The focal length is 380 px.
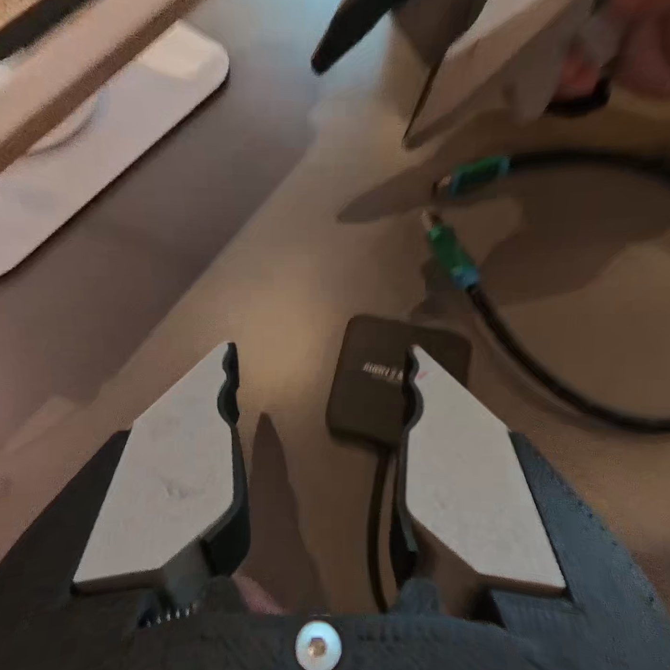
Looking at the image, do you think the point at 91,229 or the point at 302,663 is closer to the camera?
the point at 302,663

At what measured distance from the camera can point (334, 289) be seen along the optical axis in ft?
0.70

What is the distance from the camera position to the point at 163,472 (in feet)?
0.25

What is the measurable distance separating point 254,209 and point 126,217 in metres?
0.07

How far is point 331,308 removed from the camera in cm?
20.8

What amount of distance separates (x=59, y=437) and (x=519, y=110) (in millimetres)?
250

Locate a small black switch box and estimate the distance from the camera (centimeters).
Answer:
(364, 349), 18.5 centimeters

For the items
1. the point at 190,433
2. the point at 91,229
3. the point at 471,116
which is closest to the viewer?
the point at 190,433

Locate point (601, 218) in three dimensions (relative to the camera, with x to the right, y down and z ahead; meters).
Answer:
(0.150, -0.063, 0.234)

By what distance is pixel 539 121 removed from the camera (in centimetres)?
26.4

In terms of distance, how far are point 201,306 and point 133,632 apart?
0.17 meters

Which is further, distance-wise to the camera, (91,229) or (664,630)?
(91,229)

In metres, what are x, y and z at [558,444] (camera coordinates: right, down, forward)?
(0.104, 0.053, 0.179)

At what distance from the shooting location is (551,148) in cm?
25.5

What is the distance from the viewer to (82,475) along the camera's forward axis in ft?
0.25

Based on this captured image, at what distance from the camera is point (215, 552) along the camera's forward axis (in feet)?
0.21

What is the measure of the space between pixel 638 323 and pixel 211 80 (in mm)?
295

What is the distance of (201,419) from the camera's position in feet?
0.30
